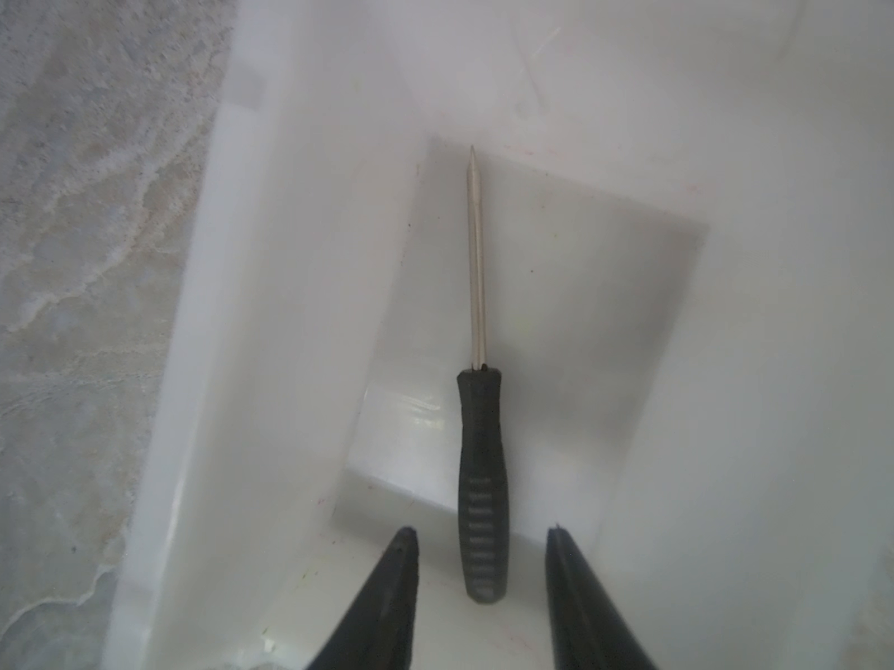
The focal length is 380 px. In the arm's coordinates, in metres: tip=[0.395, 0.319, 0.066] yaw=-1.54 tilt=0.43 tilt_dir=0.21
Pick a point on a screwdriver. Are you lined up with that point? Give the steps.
Screwdriver: at (481, 464)
Where the gripper would land: (509, 478)
Gap right in the image ≈ -0.010 m
Gap up in the image ≈ 0.005 m
Image right, in the arm's axes = (cos(yaw), sin(yaw)) = (cos(-1.54), sin(-1.54)) = (0.031, -1.000)
Image up, in the arm's axes = (-sin(yaw), cos(yaw)) = (1.000, 0.031)
Move = gap right × image right + gap up × image up = -0.010 × (0.031, -1.000) + 0.005 × (1.000, 0.031) = (0.005, 0.010) m
New position = tip + move = (0.395, 0.319) + (0.005, 0.010) = (0.400, 0.329) m
Length of the move = √(0.005² + 0.010²) = 0.011 m
Lined up (within 0.02 m)? 0.011 < 0.02, so yes
